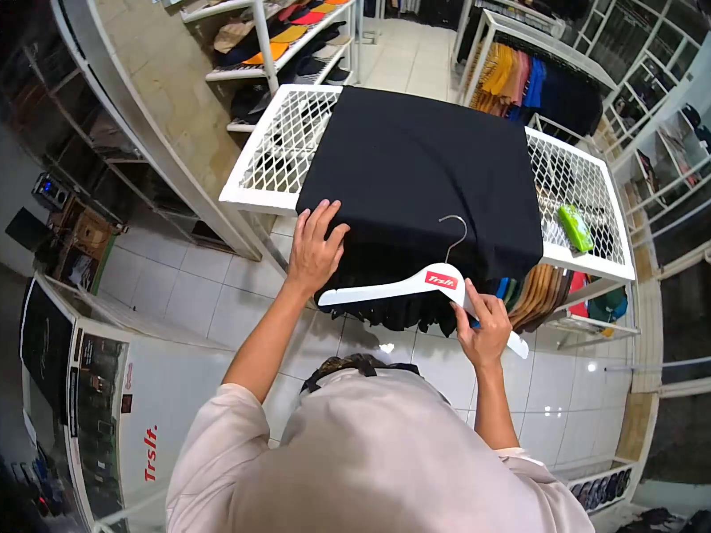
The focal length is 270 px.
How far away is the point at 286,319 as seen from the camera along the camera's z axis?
1.459 feet

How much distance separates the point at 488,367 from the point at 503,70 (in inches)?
64.66

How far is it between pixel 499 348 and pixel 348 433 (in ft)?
0.92

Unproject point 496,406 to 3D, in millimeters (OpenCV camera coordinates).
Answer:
(237, 241, 378)

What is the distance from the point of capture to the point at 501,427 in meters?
0.36

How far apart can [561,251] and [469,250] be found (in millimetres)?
217

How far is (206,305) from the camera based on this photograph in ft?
5.00

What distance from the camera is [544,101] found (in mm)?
1153

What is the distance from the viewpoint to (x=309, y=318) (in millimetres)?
1464

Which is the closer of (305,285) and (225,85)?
(305,285)

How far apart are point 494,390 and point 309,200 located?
467 mm

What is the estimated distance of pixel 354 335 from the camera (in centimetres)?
146.7

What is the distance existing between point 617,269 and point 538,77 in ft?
4.62

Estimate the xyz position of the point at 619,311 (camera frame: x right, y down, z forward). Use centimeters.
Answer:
(125.2, 22.1, 83.4)

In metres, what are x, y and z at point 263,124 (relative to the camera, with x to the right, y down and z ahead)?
(-0.222, -0.332, 0.560)

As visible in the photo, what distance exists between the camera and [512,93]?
48.21 inches

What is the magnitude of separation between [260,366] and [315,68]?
4.273 feet

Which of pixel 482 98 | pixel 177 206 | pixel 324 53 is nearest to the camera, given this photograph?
pixel 324 53

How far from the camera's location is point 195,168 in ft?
2.81

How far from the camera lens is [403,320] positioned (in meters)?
0.87

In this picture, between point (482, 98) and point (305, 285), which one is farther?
point (482, 98)

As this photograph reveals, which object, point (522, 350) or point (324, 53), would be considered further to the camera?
point (324, 53)

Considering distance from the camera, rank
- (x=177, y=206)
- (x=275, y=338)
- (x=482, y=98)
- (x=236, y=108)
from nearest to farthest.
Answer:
1. (x=275, y=338)
2. (x=236, y=108)
3. (x=177, y=206)
4. (x=482, y=98)
